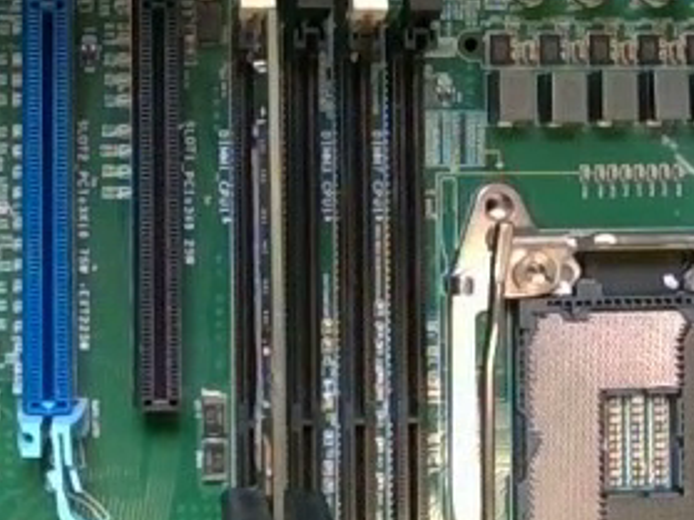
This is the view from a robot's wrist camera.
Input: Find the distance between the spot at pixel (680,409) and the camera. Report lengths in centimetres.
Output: ~21.1 centimetres
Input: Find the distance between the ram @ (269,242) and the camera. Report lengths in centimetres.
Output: ~19.1 centimetres
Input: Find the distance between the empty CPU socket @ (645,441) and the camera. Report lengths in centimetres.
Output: ~21.1 centimetres
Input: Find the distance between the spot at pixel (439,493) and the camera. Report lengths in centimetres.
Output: ~20.3 centimetres
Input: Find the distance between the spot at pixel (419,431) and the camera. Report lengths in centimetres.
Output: ~20.0 centimetres
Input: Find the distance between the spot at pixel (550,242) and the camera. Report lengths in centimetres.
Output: ~20.1 centimetres
